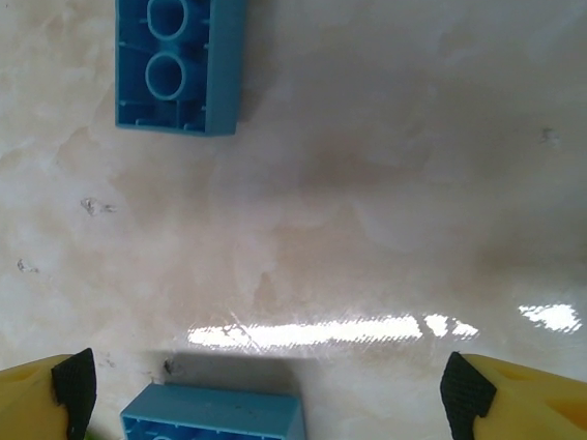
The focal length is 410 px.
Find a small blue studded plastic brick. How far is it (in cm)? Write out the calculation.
Position in the image: (175, 423)
Edges: (122, 424), (303, 424)
Apparent size = 303 - 122 = 181 px
True size ~ 6.7 cm
Distance = focal length * true size / apparent size = 410 * 6.7 / 181 = 15.2 cm
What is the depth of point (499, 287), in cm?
11.7
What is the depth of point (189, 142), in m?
0.141
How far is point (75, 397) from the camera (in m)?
0.086
